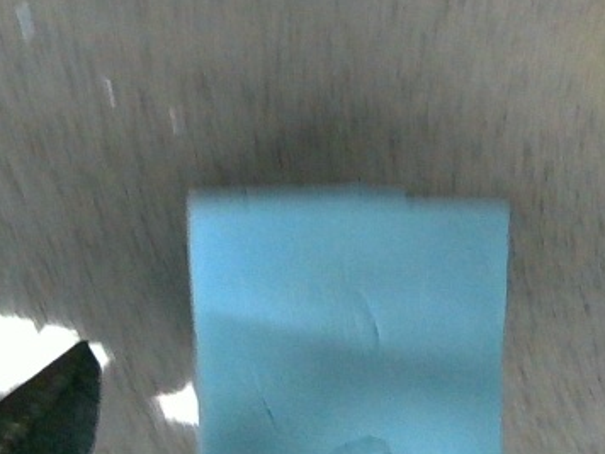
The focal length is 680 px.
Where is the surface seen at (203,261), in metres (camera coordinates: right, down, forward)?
(-0.017, 0.006, 0.119)

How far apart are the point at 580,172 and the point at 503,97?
42 millimetres

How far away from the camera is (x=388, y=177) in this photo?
0.25 m

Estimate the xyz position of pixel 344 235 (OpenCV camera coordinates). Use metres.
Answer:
(0.008, 0.002, 0.123)

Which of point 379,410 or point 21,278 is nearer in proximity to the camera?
point 379,410

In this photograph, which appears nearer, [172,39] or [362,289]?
[362,289]

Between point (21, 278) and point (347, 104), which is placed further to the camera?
point (347, 104)

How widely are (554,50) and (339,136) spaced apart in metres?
0.09

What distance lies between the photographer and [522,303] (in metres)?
0.25

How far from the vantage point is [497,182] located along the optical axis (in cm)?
25.4

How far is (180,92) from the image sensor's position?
23.4cm

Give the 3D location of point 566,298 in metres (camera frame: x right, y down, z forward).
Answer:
(0.101, 0.027, 0.257)

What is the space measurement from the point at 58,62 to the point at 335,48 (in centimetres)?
9.5

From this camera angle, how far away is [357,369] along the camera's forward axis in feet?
0.40

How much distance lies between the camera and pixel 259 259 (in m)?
0.12

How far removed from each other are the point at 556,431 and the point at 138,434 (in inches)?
6.12

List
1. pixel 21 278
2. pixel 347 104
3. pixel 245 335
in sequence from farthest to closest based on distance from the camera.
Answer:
pixel 347 104 > pixel 21 278 > pixel 245 335

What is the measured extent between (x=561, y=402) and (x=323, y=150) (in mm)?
132

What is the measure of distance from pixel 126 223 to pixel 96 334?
3.9 cm

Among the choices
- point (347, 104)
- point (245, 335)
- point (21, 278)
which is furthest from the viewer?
point (347, 104)

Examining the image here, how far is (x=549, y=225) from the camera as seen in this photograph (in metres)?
0.26

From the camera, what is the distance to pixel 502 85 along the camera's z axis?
256mm

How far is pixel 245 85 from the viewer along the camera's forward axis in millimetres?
238
